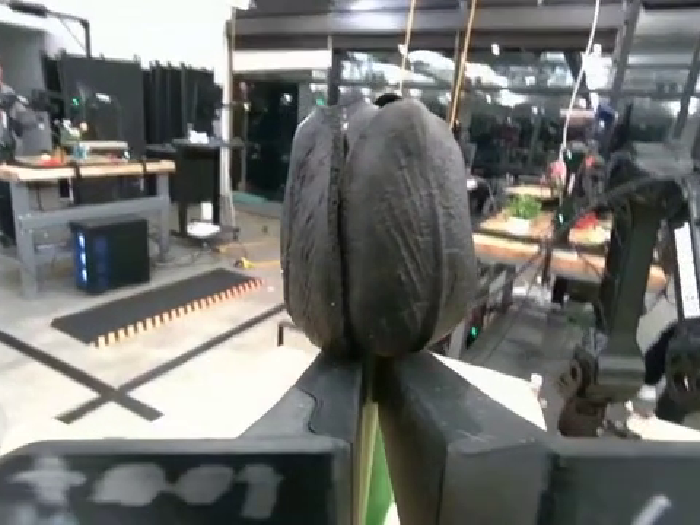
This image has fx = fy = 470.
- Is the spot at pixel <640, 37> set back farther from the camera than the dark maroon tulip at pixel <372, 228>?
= Yes.
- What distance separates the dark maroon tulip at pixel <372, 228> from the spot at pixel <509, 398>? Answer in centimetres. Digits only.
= 77.5
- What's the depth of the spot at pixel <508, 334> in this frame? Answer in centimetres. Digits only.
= 275.3
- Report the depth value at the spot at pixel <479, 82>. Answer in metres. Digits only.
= 4.455
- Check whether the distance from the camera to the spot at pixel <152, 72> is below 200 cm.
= No.
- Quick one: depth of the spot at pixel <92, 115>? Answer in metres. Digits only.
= 3.473
